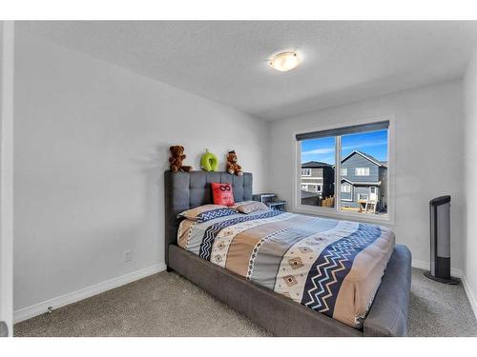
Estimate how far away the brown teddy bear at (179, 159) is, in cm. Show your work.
Opposite edges: (180, 145), (180, 171)
True size ≈ 33.9 cm
Size in the image = 171 - 145 = 26 px
Focal length ≈ 210 px
Distance = focal length * true size / size in the image = 210 * 33.9 / 26 = 273.8 cm
